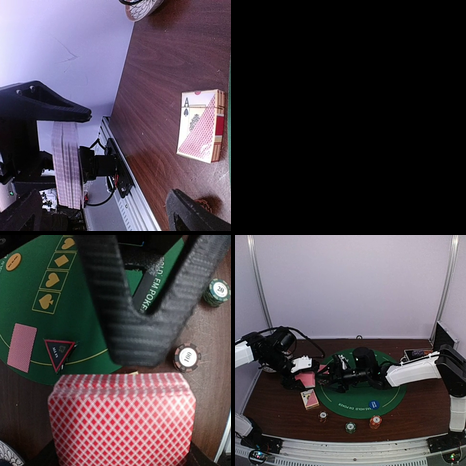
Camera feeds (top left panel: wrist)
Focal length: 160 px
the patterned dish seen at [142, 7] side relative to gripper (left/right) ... Right.
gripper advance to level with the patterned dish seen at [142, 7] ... 38.0 centimeters.
